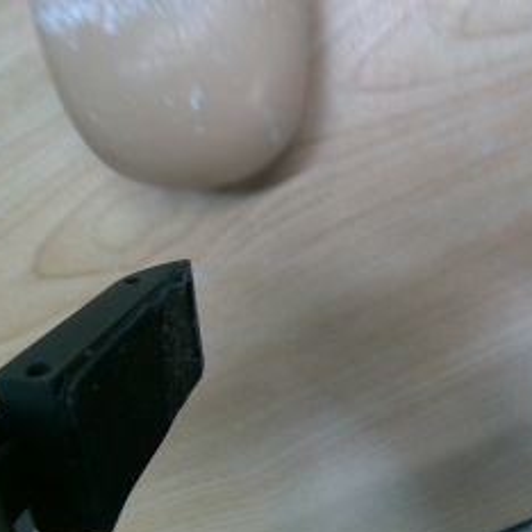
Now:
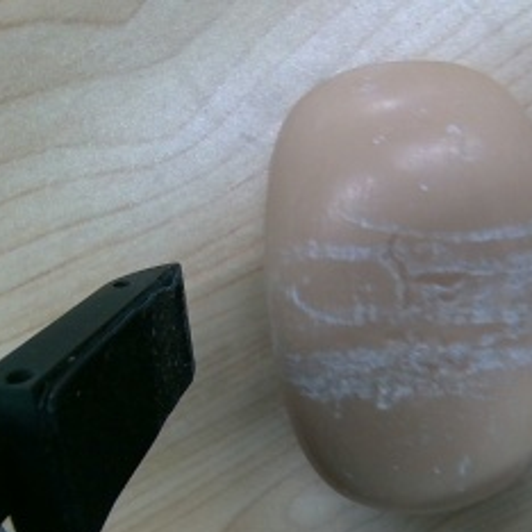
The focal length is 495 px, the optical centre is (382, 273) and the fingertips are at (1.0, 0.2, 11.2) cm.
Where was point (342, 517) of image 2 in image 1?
[149, 238]
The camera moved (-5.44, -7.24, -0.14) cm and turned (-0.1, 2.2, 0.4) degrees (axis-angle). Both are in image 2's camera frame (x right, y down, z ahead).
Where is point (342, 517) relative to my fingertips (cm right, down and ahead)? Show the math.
Match in image 1: (149, 238)
Lens distortion: small
Corrected for the turn = (149, 238) rotated by (0.1, -2.2, -0.4) degrees = (125, 238)
Disparity in y = 238 - 517 = -279 px
Pixels from centre = 238 - 273 = -35 px
Depth = (focal length * move down - pixels from centre * move ahead) / disparity = (495 * (-7.24) - (-35) * (-0.14)) / (-279) = (-3583.8 - 4.9) / (-279) = -3588.7 / (-279) = 12.9 cm
Right of the camera = (x - centre x) * depth / focal length = (342 - 382) * 12.9 / 495 = -1.0 cm
Down from the camera = (y - centre y) * depth / focal length = (517 - 273) * 12.9 / 495 = 6.4 cm
Offset = (right, down, depth) - fingertips = (-1.0, 6.4, 12.9) - (1.0, 0.2, 11.2) = (-2.0, 6.2, 1.7) cm
If I closed now, would that point be between the fingertips? no
